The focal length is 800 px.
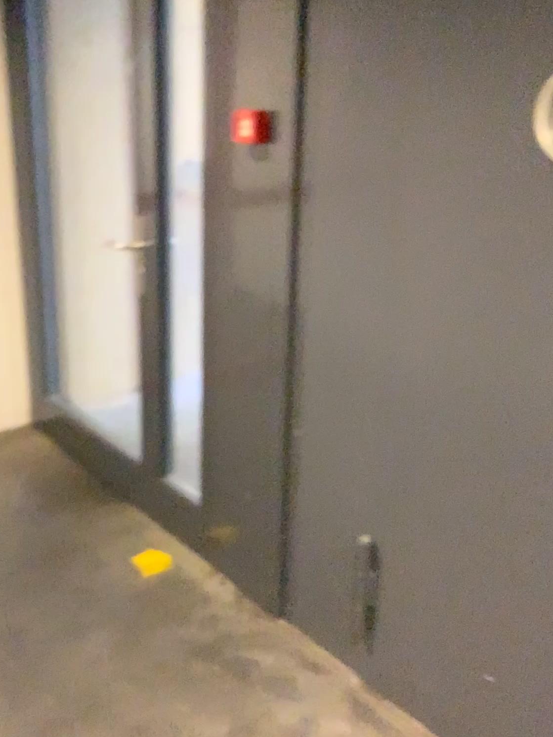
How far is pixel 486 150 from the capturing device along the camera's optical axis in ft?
5.55

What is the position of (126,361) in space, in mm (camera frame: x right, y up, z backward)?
(-775, 35, -4124)

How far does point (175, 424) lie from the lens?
116 inches

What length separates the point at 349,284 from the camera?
6.87 feet

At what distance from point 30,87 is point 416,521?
248 centimetres

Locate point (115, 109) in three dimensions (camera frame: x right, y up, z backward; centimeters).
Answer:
(-76, 123, -373)

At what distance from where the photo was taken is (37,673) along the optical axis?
2.24 metres

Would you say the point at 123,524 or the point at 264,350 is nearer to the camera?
the point at 264,350

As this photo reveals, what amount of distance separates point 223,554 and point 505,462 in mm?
1280

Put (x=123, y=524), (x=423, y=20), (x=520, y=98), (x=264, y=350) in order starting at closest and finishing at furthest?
(x=520, y=98) → (x=423, y=20) → (x=264, y=350) → (x=123, y=524)

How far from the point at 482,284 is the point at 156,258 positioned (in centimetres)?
140

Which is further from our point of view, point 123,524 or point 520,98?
point 123,524

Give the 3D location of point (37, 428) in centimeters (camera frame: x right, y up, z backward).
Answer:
(-114, -29, -378)

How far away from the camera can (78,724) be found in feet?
6.81

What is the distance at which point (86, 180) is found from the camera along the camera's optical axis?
12.2ft

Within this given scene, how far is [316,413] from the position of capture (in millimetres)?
2292

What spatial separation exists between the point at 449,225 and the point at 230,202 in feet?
2.72

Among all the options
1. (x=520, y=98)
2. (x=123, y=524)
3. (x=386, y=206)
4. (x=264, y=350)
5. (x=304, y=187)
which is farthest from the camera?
(x=123, y=524)

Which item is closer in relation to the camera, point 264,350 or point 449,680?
point 449,680

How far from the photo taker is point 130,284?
402cm

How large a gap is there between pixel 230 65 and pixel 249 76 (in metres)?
0.10

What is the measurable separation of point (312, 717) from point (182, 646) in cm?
45

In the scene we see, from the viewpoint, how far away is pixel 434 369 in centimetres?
192
